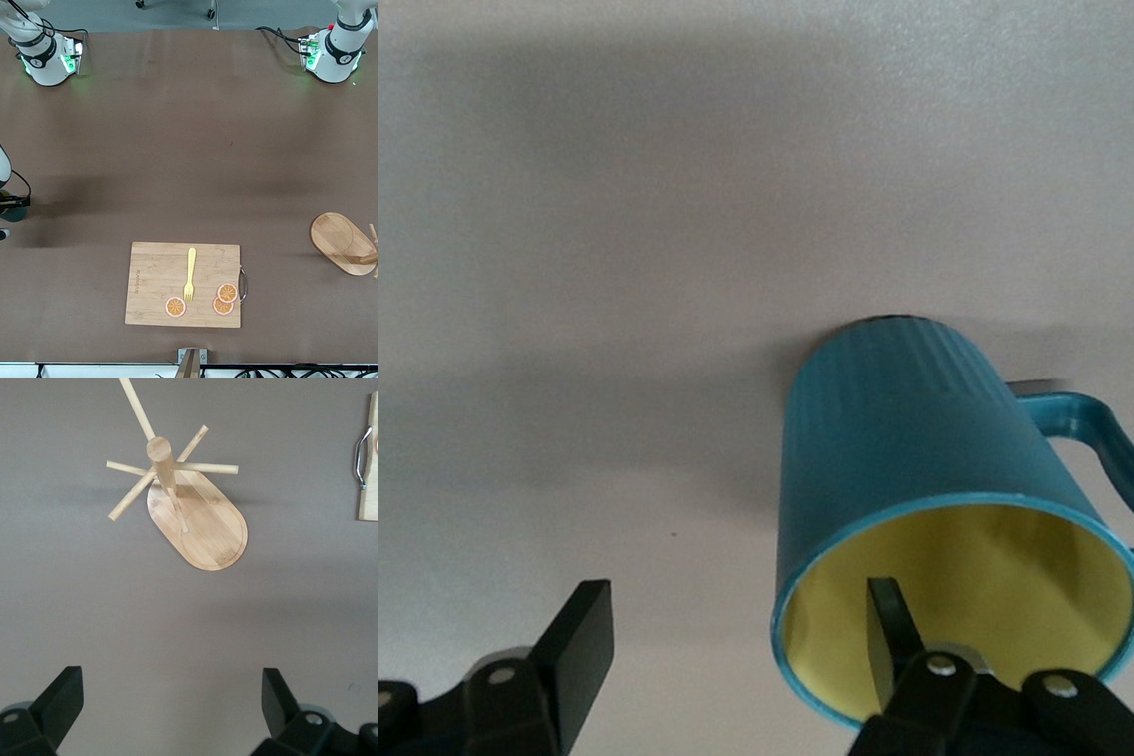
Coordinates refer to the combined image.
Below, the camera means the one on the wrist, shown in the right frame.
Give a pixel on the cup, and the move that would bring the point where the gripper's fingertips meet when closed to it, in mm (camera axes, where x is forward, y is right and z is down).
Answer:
[917, 457], offset (-34, 39, -43)

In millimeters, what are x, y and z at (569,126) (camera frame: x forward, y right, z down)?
(177, -54, -72)

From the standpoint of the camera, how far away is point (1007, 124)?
171 millimetres

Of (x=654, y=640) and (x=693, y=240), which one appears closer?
(x=693, y=240)

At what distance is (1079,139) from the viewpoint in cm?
17.2

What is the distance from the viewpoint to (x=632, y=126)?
17.6 cm

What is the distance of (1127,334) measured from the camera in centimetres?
20.0

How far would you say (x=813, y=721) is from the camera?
308mm

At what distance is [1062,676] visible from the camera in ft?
0.333

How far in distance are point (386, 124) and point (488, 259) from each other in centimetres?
4.5

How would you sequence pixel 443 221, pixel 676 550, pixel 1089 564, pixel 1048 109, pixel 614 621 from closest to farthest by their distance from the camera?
pixel 1089 564, pixel 1048 109, pixel 443 221, pixel 676 550, pixel 614 621

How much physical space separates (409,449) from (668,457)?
0.098m

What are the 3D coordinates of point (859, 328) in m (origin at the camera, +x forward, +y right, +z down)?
(0.198, 0.034, -0.016)

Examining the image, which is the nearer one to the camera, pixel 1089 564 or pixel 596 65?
pixel 1089 564

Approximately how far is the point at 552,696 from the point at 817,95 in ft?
0.526

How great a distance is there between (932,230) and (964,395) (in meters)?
0.060

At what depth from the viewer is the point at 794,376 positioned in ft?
0.698

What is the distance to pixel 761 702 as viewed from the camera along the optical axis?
0.301 meters
